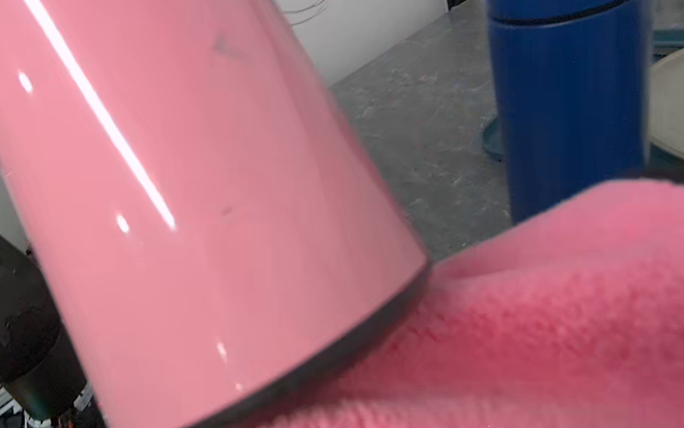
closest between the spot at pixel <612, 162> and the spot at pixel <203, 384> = The spot at pixel <203, 384>
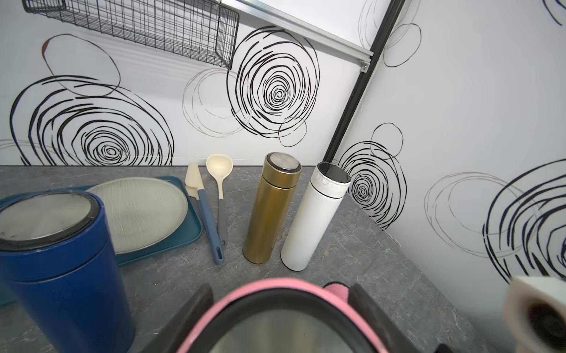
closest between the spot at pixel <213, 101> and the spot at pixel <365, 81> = The spot at pixel <213, 101>
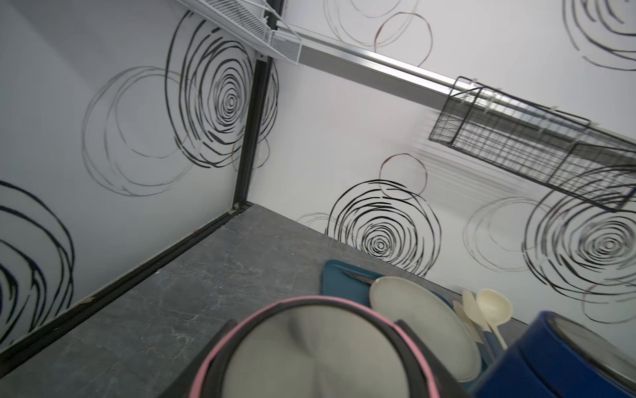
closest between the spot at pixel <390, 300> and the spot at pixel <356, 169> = The spot at pixel <390, 300>
